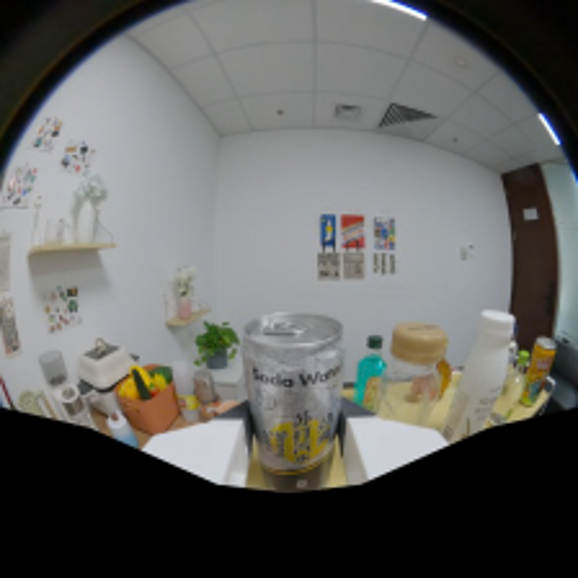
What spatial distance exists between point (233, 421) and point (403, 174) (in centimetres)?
233.2

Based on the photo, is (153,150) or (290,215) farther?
(290,215)

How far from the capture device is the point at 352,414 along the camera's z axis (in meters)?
0.098

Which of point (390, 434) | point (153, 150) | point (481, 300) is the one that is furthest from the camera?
point (481, 300)

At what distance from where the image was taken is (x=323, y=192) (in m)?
1.838

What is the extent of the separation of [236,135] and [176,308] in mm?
1739

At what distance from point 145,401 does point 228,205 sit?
1808 mm

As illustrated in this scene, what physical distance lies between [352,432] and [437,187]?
248.4cm

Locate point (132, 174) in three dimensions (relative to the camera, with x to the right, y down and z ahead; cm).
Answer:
(-77.3, -57.7, 79.3)

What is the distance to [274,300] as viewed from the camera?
1.993m

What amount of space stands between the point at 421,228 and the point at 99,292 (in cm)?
240.4

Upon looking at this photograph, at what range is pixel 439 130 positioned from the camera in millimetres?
1324

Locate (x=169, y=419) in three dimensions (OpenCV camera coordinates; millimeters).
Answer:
(-386, 414, 560)

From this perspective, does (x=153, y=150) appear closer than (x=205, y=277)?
Yes

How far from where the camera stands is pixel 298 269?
6.374 ft

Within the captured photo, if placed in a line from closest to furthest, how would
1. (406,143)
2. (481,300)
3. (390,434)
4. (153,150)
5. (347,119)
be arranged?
(390,434) < (153,150) < (347,119) < (406,143) < (481,300)

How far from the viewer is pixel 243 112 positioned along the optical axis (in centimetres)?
143.5

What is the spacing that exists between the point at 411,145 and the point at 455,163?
0.611m

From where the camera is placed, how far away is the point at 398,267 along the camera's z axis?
1.872m

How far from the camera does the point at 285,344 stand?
0.084m

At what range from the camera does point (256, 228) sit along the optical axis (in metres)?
1.920

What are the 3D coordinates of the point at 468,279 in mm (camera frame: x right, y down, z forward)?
(1908, -114, 1830)
